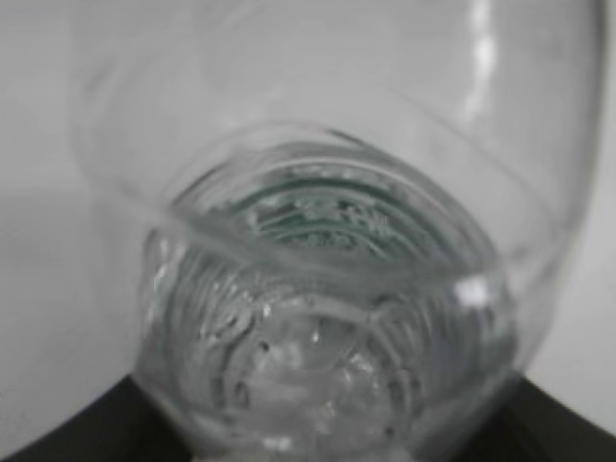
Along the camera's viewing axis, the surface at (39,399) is 15.4cm out.
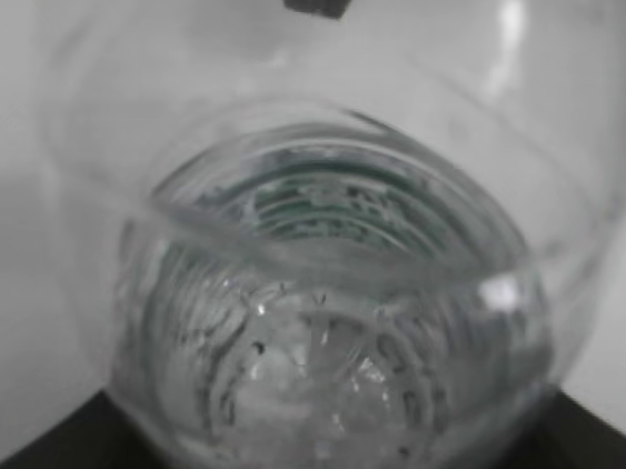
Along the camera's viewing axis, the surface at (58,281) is 18.3cm out.
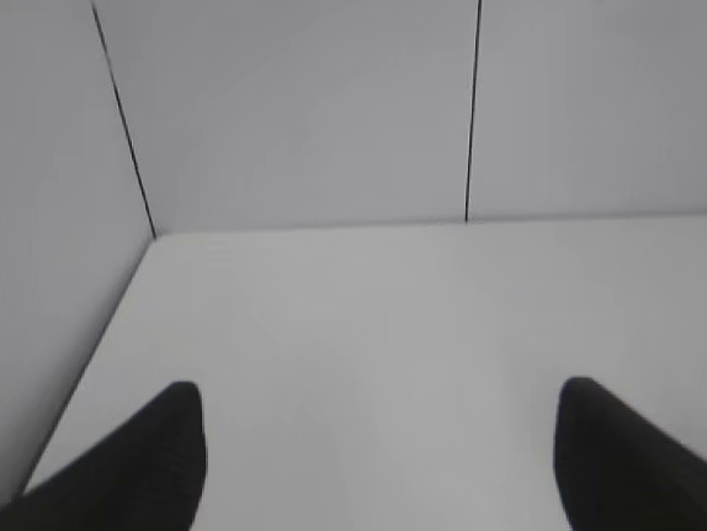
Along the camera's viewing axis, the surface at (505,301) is 64.3cm out.
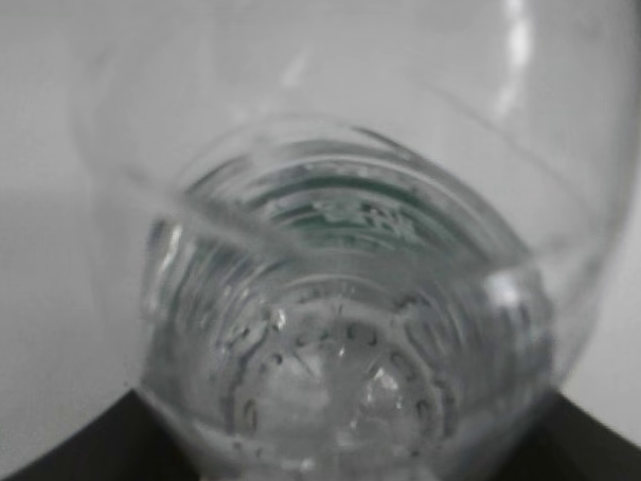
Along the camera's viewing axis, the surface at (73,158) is 21.8cm out.
